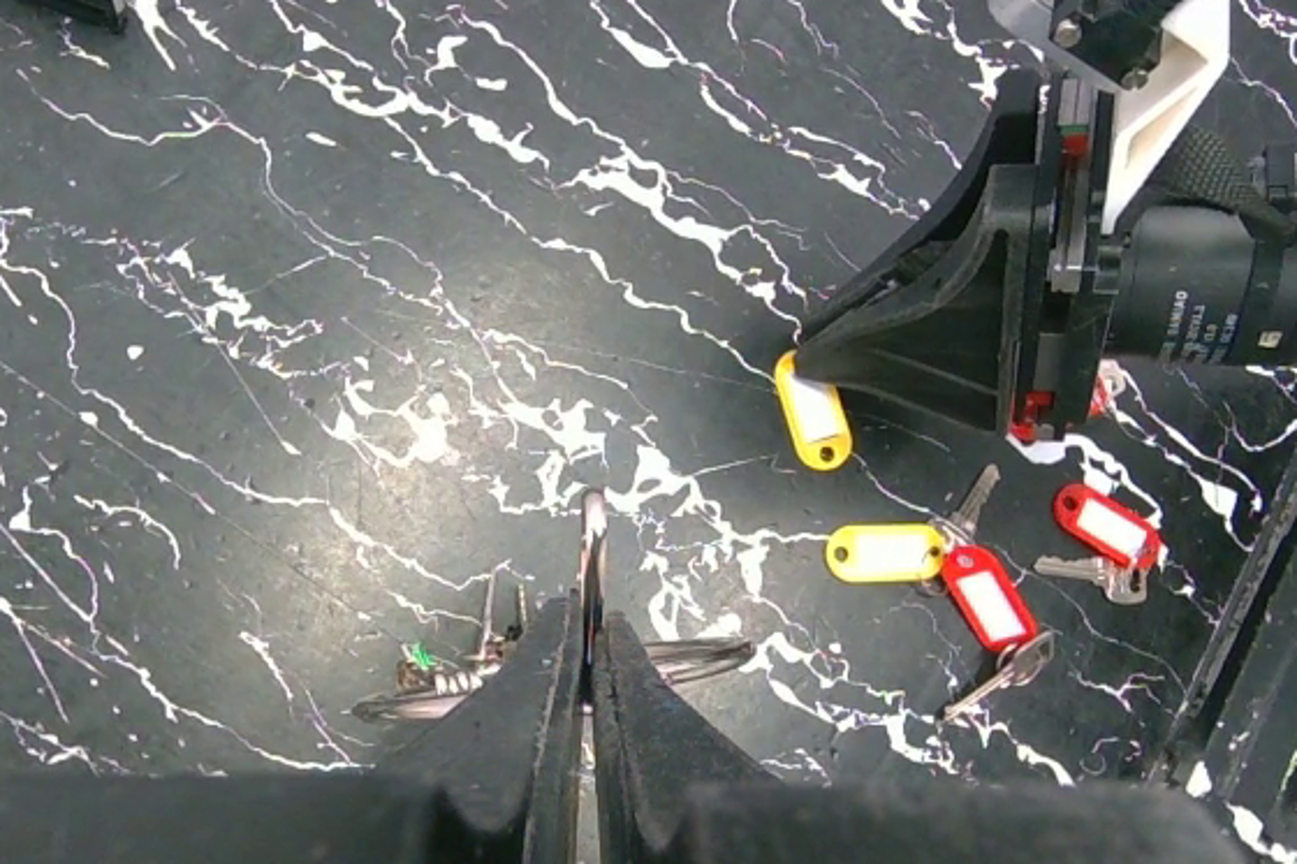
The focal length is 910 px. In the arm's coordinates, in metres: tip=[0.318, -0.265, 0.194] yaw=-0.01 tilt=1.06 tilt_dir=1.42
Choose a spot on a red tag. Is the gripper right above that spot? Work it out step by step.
Red tag: pixel (983, 589)
Spot straight below the gripper: (469, 647)
Error right in the image: about 0.193 m
Error up in the image: about 0.023 m
Image right, in the arm's axes = (cos(yaw), sin(yaw)) = (cos(-0.01), sin(-0.01)) = (1.000, -0.010)
Image up, in the arm's axes = (-sin(yaw), cos(yaw)) = (0.010, 1.000)
Move = error right * image right + error up * image up = 0.193 * (1.000, -0.010) + 0.023 * (0.010, 1.000) = (0.193, 0.021) m
Target = tip + move = (0.318, -0.265) + (0.193, 0.021) = (0.511, -0.244) m
Distance to move = sqrt(0.193^2 + 0.021^2) = 0.194 m
Lined up (within 0.02 m)? 0.194 >= 0.02, so no
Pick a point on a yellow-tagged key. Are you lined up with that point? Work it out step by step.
Yellow-tagged key: pixel (818, 422)
Spot straight below the gripper: (469, 647)
Error right in the image: about 0.126 m
Error up in the image: about 0.084 m
Image right, in the arm's axes = (cos(yaw), sin(yaw)) = (cos(-0.01), sin(-0.01)) = (1.000, -0.010)
Image up, in the arm's axes = (-sin(yaw), cos(yaw)) = (0.010, 1.000)
Move = error right * image right + error up * image up = 0.126 * (1.000, -0.010) + 0.084 * (0.010, 1.000) = (0.127, 0.083) m
Target = tip + move = (0.318, -0.265) + (0.127, 0.083) = (0.445, -0.182) m
Distance to move = sqrt(0.127^2 + 0.083^2) = 0.152 m
Lined up (within 0.02 m)? 0.152 >= 0.02, so no
